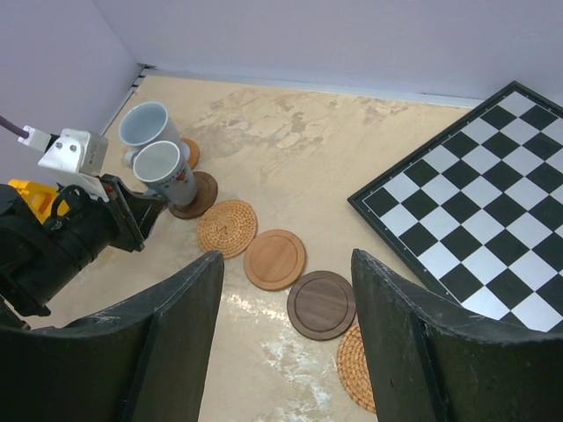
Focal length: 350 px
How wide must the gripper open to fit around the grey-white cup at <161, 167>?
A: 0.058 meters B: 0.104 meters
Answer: A
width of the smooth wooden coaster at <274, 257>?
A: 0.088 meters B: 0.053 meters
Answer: A
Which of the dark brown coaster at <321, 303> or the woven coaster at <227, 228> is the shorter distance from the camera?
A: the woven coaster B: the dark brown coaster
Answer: B
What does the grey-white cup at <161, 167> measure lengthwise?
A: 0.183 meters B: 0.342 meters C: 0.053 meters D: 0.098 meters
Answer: D
